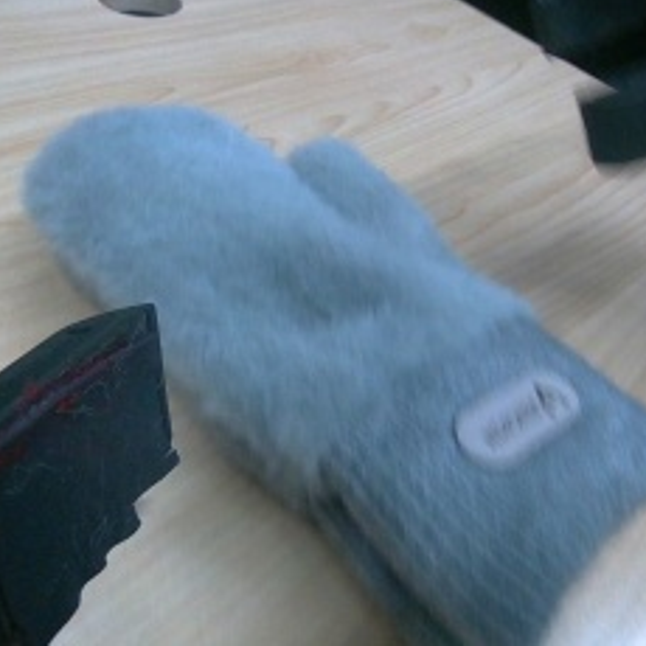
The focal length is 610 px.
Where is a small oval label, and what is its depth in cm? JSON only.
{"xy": [518, 419], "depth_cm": 14.7}
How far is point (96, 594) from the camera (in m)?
0.159
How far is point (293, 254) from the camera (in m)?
0.172
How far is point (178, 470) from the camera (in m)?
0.187
